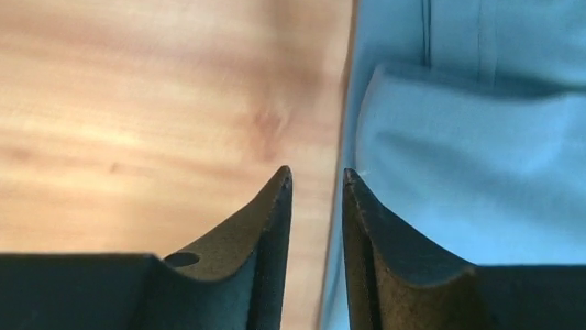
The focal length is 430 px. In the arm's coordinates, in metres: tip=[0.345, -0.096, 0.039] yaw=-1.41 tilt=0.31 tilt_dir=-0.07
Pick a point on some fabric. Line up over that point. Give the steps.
Fabric: pixel (511, 140)
Spot straight below the gripper: (311, 124)
Offset right in the picture ≈ 0.083 m
Offset up in the picture ≈ -0.004 m
Picture right, in the arm's axes = (cos(yaw), sin(yaw)) = (cos(-1.41), sin(-1.41)) = (0.160, -0.987)
Picture up, in the arm's axes = (-sin(yaw), cos(yaw)) = (0.987, 0.160)
Move = offset right * picture right + offset up * picture up = 0.083 * (0.160, -0.987) + (-0.004) * (0.987, 0.160) = (0.009, -0.083) m
New position = tip + move = (0.345, -0.096) + (0.009, -0.083) = (0.354, -0.179) m
Length of the move = sqrt(0.009^2 + (-0.083)^2) = 0.083 m
Already lined up (within 0.02 m)? 0.083 >= 0.02, so no
